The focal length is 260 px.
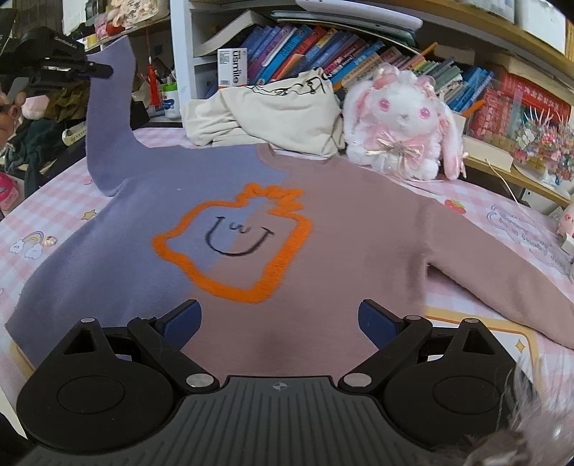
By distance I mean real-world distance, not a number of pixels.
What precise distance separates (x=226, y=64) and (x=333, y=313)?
0.513 meters

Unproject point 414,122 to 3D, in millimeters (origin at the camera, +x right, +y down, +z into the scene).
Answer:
(196, -166, 321)

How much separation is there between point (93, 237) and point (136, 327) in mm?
256

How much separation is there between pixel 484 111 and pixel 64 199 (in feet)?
2.580

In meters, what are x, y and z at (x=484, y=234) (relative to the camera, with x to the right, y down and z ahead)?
(0.269, -0.006, 0.273)

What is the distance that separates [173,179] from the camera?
0.351 m

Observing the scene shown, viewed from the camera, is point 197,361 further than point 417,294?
No

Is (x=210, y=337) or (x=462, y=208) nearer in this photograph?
(x=210, y=337)

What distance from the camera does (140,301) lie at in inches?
7.85

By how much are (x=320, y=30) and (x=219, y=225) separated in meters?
0.447

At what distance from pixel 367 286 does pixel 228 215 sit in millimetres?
163

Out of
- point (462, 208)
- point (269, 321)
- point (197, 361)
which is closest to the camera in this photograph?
point (197, 361)

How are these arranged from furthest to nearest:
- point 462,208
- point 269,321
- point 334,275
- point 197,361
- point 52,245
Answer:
point 462,208, point 52,245, point 334,275, point 269,321, point 197,361

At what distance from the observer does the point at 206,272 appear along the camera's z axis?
229 millimetres

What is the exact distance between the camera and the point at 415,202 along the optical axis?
0.318m

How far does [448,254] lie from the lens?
0.239 meters

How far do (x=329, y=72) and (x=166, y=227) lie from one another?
42.9cm

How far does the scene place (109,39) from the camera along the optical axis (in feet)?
1.721

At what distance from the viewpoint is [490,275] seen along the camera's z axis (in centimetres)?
22.2

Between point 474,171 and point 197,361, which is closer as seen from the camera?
point 197,361

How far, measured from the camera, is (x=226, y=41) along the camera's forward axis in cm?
44.8

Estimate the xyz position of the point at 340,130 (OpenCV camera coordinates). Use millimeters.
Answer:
(108, -184, 421)

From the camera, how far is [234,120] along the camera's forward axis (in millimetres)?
474
